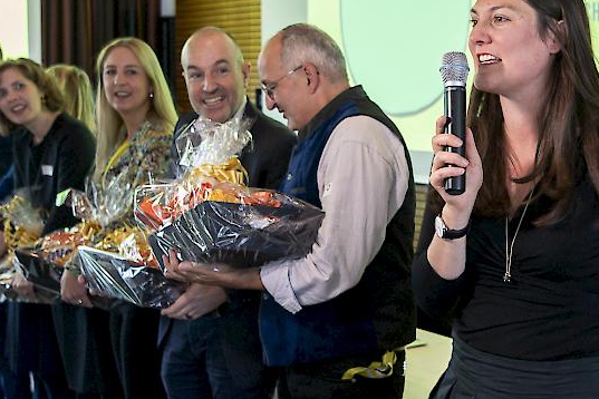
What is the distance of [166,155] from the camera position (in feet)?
9.84

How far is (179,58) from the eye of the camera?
6.69m

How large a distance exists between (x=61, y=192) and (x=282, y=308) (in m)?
1.33

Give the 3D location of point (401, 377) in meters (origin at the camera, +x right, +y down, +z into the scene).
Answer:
(0.25, 0.44, 2.31)

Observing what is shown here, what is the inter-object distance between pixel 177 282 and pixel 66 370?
1140 mm

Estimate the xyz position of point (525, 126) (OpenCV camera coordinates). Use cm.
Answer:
(39, -13, 163)

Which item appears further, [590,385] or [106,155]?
[106,155]

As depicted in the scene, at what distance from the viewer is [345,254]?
6.90 feet

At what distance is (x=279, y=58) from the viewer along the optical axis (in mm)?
2320

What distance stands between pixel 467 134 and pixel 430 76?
92.1 inches

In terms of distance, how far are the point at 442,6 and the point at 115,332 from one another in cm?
175

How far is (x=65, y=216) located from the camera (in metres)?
3.20

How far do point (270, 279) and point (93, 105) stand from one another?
7.00 feet

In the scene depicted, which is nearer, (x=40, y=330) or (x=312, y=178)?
(x=312, y=178)

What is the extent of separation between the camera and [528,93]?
1591 millimetres

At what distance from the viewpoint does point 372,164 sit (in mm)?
2103

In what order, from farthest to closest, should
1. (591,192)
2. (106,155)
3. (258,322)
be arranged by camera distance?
(106,155)
(258,322)
(591,192)

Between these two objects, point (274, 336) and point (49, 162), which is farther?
point (49, 162)

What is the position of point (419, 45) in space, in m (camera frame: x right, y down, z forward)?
(0.49, -0.63, 3.80)

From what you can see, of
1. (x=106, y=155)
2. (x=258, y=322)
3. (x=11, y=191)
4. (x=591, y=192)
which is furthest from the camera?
(x=11, y=191)

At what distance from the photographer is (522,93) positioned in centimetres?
159

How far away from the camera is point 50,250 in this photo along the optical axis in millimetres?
2990

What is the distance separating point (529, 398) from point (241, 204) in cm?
80
